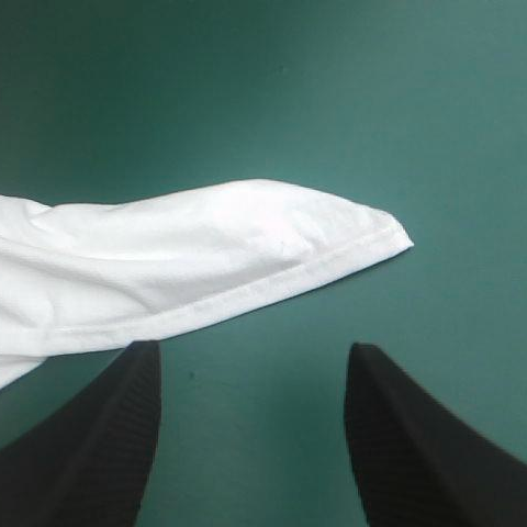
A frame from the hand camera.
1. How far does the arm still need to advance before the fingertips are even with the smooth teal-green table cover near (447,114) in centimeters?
30.9 cm
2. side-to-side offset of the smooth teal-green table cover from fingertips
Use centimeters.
right: 14.6 cm
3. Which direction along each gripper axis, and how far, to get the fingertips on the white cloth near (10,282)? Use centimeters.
left: 17.3 cm / down: 9.7 cm / forward: 25.4 cm
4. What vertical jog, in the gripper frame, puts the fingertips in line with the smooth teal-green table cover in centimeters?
up: 1.5 cm
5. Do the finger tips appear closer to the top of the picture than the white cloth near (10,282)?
no
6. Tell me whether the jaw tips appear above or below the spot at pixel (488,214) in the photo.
below
